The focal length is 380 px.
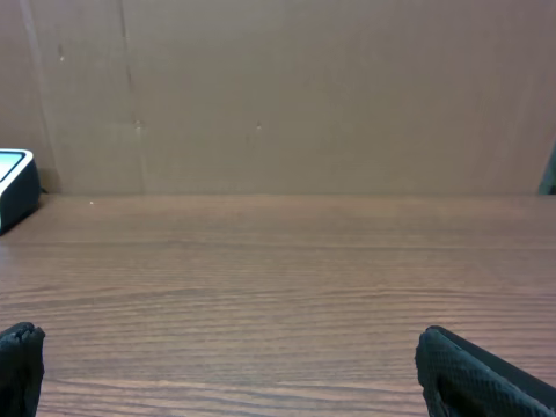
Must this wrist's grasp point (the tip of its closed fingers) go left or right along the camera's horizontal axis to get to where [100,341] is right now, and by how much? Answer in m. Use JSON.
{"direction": "left", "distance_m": 0.152}

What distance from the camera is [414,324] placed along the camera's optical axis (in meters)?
0.372

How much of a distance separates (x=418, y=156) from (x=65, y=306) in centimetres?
55.2

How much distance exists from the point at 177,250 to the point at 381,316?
252 millimetres

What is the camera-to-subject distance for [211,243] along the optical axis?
0.489 metres

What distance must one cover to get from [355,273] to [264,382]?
18.7cm

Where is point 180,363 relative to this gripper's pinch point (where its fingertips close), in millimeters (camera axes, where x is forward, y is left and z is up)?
(217, 73, -97)

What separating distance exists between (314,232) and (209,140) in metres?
0.223

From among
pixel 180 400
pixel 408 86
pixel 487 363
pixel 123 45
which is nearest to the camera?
pixel 487 363

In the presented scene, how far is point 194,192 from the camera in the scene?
24.88 inches

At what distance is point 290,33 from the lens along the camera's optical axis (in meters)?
0.536

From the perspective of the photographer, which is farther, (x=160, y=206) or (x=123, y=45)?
(x=160, y=206)

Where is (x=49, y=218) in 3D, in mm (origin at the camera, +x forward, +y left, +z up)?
(535, 347, -15)

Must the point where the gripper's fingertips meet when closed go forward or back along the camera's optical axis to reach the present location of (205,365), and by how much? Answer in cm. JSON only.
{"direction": "forward", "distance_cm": 21.7}

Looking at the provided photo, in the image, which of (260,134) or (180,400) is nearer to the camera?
(180,400)

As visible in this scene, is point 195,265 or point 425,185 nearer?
point 195,265

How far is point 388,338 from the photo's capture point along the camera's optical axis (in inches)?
13.93

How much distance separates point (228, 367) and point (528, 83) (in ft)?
1.953

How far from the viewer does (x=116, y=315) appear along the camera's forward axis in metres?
0.357

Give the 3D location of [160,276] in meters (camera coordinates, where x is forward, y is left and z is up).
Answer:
(0.420, 0.135, -0.078)

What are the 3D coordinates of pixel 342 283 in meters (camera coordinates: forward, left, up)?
(0.427, -0.070, -0.083)

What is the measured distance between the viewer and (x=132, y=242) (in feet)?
1.585

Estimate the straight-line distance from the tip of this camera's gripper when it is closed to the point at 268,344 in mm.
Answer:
259

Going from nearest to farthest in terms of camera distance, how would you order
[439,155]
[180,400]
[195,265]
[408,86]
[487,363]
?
[487,363] < [180,400] < [195,265] < [408,86] < [439,155]

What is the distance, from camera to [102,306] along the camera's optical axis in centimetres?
36.8

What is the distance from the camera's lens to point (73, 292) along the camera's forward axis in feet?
1.265

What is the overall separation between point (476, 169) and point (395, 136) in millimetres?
155
